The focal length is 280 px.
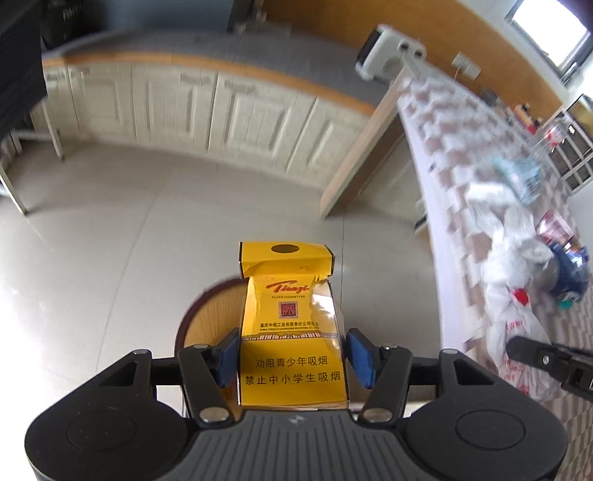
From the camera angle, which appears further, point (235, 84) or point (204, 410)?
point (235, 84)

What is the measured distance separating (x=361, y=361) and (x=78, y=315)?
95.1 cm

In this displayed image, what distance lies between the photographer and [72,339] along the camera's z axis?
657 mm

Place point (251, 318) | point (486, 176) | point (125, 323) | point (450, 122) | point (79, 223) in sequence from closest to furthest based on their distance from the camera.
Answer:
point (251, 318)
point (486, 176)
point (450, 122)
point (125, 323)
point (79, 223)

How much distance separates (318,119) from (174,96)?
1.750ft

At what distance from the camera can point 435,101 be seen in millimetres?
409

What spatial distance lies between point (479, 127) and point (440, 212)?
29.4cm

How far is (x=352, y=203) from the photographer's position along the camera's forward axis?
1.240m

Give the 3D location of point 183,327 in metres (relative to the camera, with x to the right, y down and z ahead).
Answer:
(-0.153, 0.078, 0.351)

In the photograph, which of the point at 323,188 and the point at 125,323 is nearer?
the point at 125,323

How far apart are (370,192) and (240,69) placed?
75.4cm

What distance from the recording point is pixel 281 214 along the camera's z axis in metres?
1.092

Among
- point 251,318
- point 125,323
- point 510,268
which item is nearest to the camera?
point 251,318

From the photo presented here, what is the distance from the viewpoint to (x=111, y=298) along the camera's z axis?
2.490 ft

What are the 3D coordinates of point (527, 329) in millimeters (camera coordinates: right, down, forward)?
(175, 45, 151)

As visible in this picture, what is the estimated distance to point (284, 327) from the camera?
137 millimetres

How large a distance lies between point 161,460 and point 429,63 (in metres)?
1.588

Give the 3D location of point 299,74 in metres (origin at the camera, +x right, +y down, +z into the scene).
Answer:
(0.010, -0.605, 0.700)

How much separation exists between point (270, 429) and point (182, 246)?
3.115ft

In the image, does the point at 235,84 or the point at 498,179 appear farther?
the point at 235,84

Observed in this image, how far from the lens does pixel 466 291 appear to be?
0.891ft

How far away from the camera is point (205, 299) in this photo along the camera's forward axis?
37.7 centimetres

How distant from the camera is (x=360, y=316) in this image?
3.316 ft
